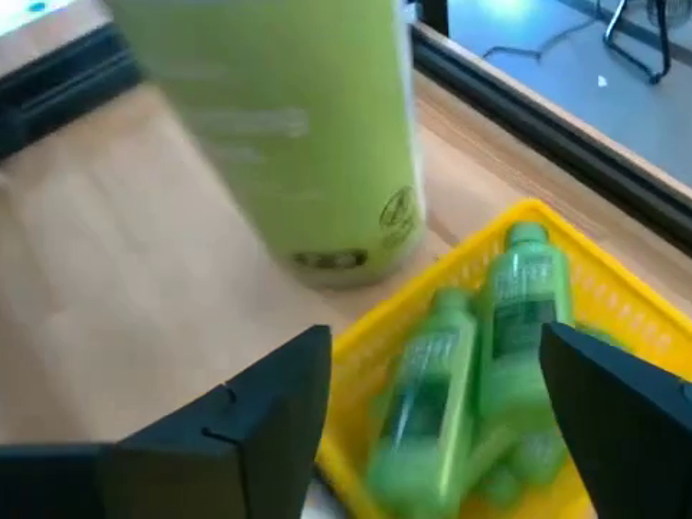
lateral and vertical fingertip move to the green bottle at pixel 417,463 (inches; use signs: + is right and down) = (-0.2, 2.8)
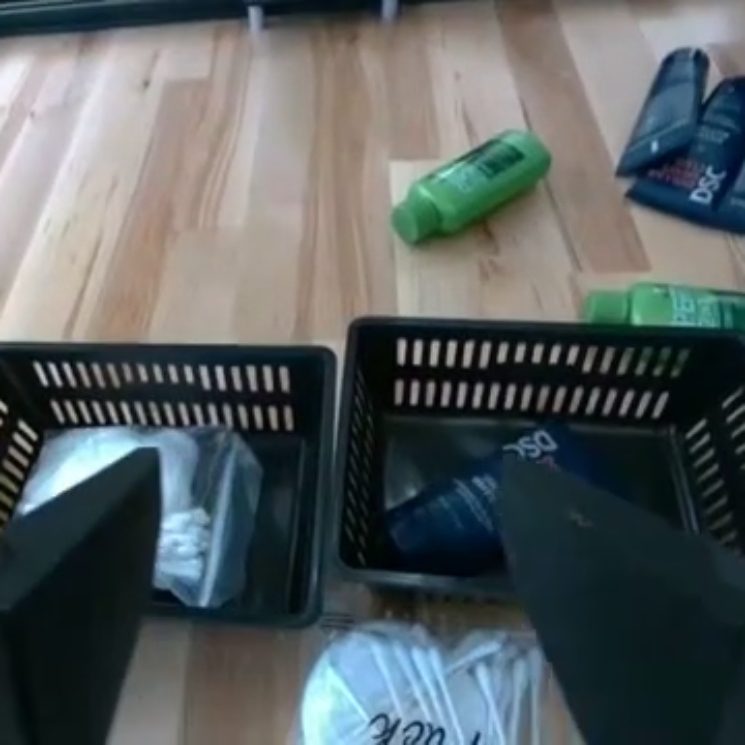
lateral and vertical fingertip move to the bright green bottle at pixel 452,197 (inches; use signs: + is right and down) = (3.4, -0.9)
